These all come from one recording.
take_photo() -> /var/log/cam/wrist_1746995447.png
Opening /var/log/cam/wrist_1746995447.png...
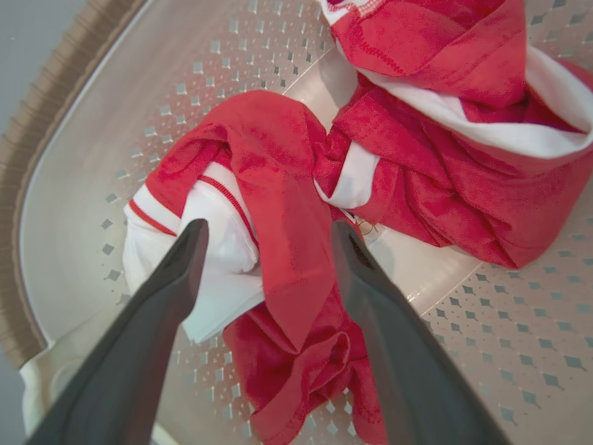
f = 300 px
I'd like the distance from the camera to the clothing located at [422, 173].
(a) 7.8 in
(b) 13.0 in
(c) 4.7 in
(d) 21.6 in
a
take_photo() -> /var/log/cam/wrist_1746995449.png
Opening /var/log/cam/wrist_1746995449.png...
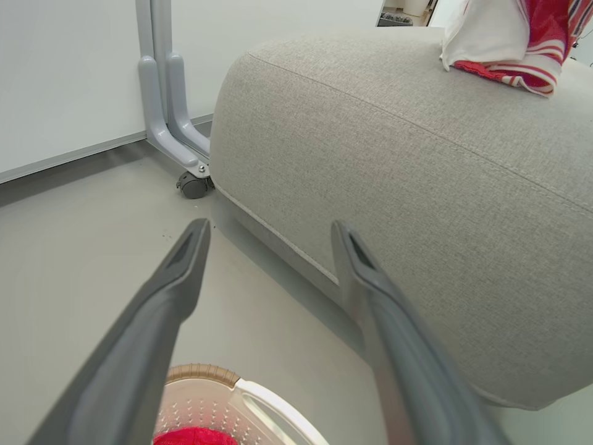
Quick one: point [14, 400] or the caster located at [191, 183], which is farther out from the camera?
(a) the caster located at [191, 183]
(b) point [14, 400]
a
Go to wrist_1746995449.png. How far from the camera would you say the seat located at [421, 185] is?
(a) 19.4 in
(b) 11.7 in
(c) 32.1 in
b
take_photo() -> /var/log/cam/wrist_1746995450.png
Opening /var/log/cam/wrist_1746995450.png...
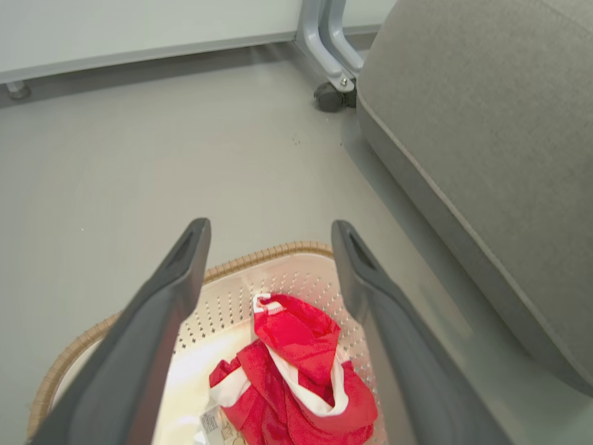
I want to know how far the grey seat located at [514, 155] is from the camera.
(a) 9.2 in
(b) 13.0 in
b
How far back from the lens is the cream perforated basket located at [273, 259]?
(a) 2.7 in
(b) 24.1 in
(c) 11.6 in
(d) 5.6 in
c
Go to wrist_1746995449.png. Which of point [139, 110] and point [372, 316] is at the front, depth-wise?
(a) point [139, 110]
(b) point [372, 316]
b
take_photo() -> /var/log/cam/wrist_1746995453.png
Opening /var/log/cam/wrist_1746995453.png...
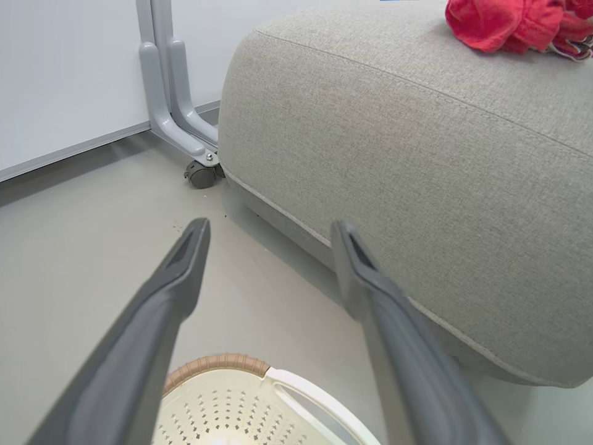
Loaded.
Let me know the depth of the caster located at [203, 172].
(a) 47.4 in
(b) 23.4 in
b
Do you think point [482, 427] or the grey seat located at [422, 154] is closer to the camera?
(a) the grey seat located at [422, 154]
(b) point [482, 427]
b
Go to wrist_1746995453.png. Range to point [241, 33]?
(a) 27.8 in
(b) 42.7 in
a
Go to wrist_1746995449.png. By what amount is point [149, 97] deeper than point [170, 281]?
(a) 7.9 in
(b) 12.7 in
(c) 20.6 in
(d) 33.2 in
c
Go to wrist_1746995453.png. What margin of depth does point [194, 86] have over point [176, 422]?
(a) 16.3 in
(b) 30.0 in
a
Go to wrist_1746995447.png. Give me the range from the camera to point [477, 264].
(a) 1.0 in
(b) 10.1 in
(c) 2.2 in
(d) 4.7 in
b
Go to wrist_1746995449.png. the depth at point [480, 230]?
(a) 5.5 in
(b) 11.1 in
b
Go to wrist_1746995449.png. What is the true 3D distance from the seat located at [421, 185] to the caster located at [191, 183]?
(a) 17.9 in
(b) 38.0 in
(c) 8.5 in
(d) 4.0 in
a
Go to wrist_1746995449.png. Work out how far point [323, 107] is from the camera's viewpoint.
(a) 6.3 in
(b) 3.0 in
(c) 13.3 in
c
